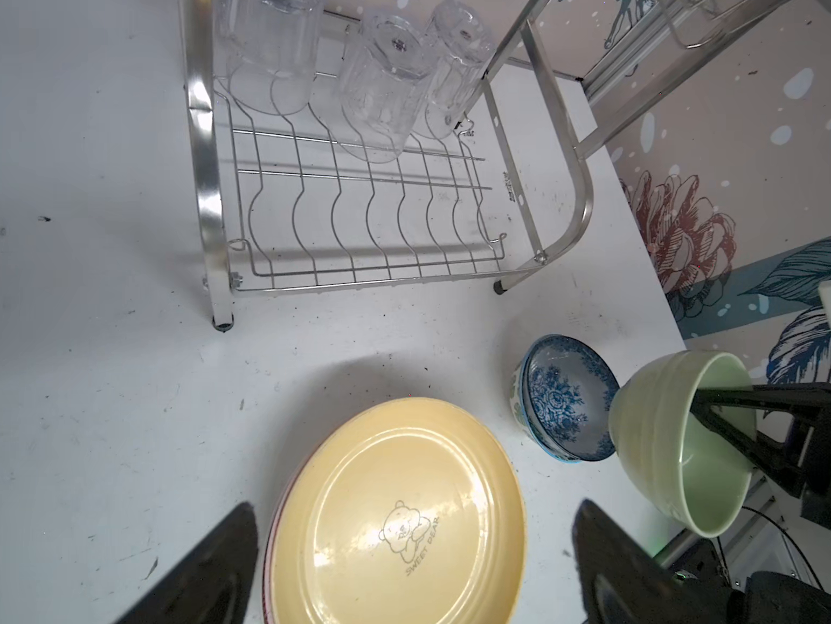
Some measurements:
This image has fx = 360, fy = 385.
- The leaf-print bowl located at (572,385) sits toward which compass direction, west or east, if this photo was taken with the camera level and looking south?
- west
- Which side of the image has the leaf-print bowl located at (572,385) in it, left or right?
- right
